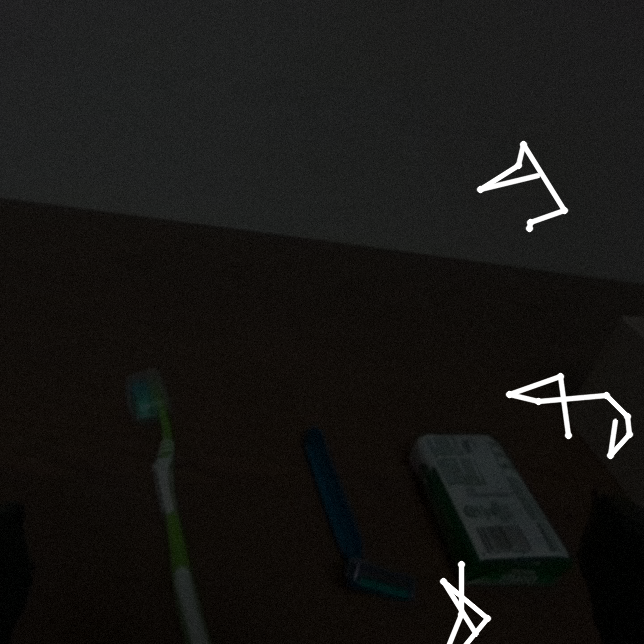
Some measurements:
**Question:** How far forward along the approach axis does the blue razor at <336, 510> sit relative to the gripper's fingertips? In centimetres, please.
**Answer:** 16.3 cm more.

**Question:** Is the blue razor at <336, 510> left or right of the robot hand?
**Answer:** Right, judging by the image.

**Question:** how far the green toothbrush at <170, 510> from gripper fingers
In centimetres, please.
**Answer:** I'd put it at 20.9 cm.

